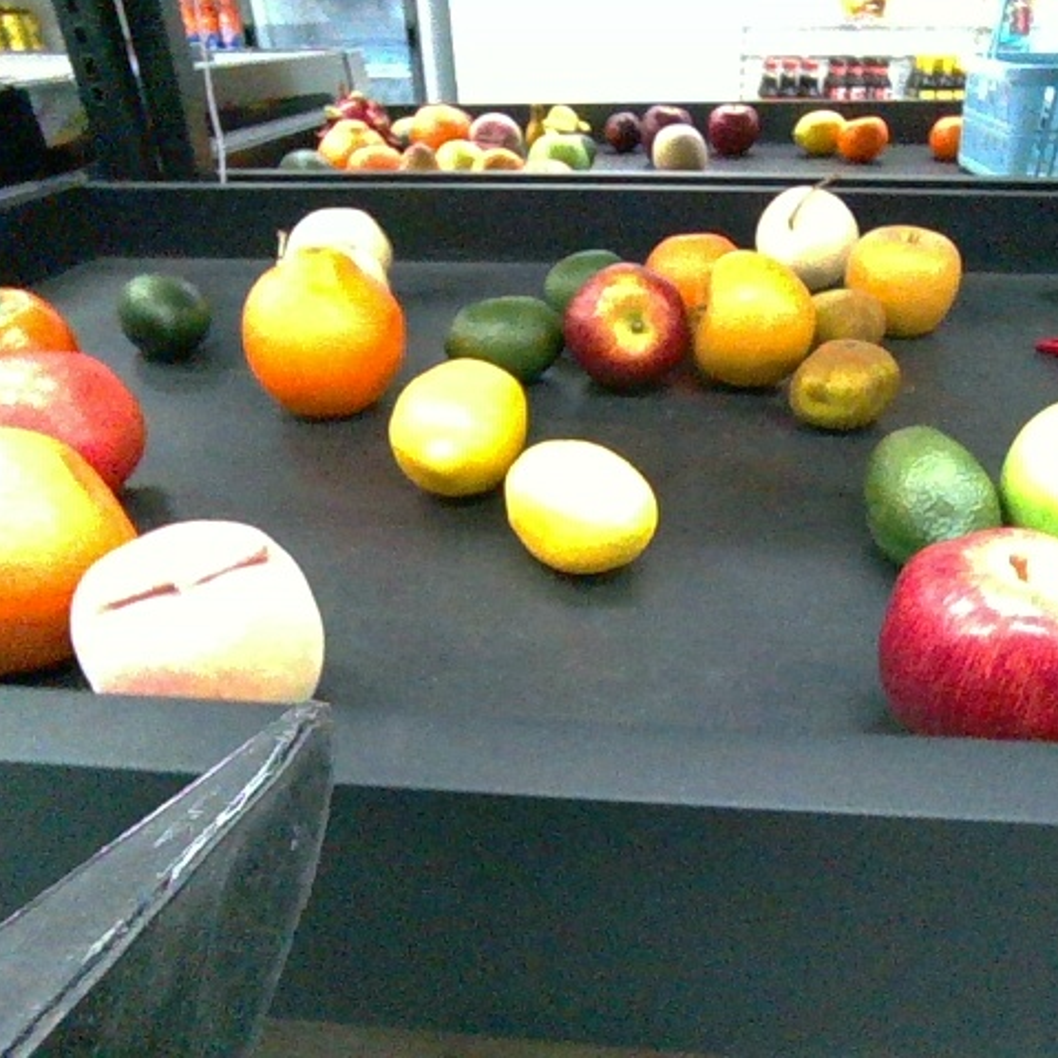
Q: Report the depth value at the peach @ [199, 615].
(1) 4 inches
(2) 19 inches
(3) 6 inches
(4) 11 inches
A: 4
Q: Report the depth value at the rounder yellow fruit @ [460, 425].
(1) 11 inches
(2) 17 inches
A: 2
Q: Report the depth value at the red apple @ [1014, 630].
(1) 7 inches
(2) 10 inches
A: 2
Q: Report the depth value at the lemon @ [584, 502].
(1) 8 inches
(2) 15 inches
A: 2
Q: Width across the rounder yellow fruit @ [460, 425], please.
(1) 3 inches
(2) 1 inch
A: 1
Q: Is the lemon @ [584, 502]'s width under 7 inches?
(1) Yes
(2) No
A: 1
